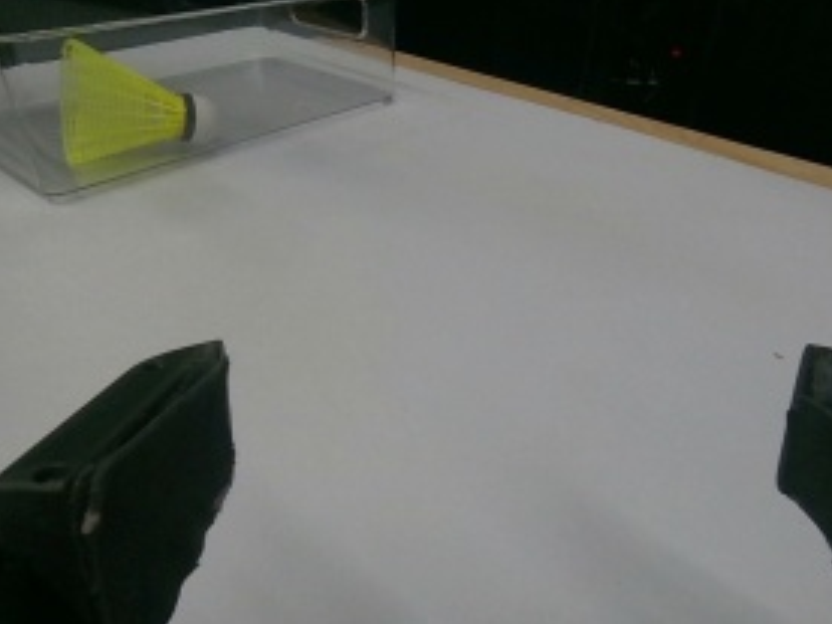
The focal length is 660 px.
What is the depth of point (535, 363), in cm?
23.8
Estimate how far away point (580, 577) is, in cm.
16.7
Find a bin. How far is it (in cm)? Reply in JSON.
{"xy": [299, 40], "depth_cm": 39.2}
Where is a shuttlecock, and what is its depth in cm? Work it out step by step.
Position in the image: (110, 107)
Edges: (61, 102), (206, 102)
Apparent size = 206 - 61 = 145 px
Physical size ≈ 7.6 cm
Distance = focal length · physical size / apparent size = 660 · 7.6 / 145 = 34.6 cm
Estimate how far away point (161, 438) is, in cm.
7.1
